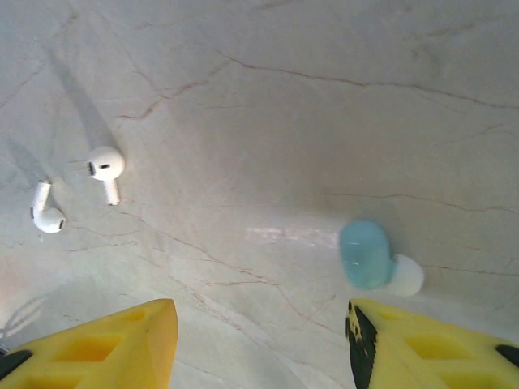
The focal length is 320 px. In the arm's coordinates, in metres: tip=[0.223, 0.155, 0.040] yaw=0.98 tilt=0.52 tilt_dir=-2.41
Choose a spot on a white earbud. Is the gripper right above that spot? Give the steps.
White earbud: pixel (106, 166)
Where the gripper would land: (302, 264)
Gap right in the picture: about -0.091 m
Gap up in the picture: about 0.029 m
Picture right, in the arm's axes = (cos(yaw), sin(yaw)) = (cos(0.98), sin(0.98)) = (0.557, 0.830)
Picture up, in the arm's axes = (-sin(yaw), cos(yaw)) = (-0.830, 0.557)
Move = gap right * picture right + gap up * picture up = -0.091 * (0.557, 0.830) + 0.029 * (-0.830, 0.557) = (-0.075, -0.059) m
Target = tip + move = (0.223, 0.155) + (-0.075, -0.059) = (0.148, 0.096) m
Length of the move = sqrt((-0.075)^2 + (-0.059)^2) = 0.095 m
Lined up (within 0.02 m)? 0.095 >= 0.02, so no
